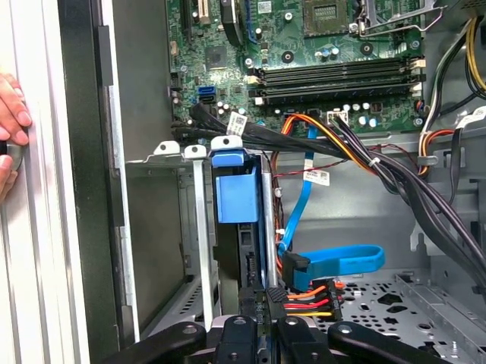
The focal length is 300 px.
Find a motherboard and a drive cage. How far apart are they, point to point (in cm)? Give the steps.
Motherboard: at (319, 46), depth ≈ 29.2 cm
Drive cage: at (171, 152), depth ≈ 16.8 cm
Gap across the image ≈ 16.4 cm
Depth gap = 29.2 - 16.8 = 12.4 cm
Distance = √(gap across the image² + depth gap²) = √(16.4² + 12.4²) = 20.6 cm
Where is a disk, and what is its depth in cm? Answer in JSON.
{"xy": [236, 194], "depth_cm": 16.6}
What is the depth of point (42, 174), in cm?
35.6
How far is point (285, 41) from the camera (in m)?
0.296
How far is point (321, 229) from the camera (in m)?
0.318
